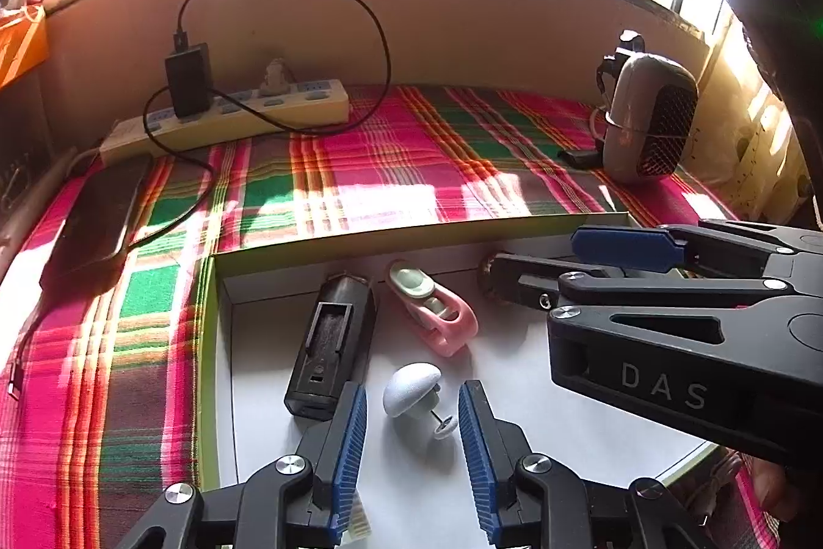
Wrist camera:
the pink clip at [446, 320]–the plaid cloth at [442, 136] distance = 0.23 m
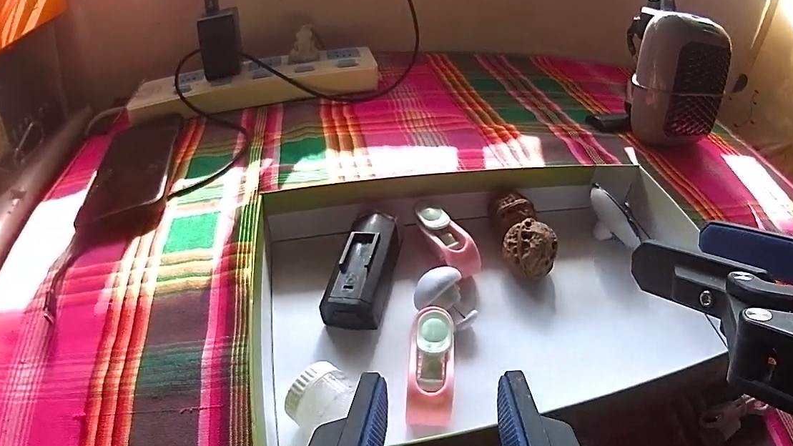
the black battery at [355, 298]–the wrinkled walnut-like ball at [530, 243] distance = 0.09 m
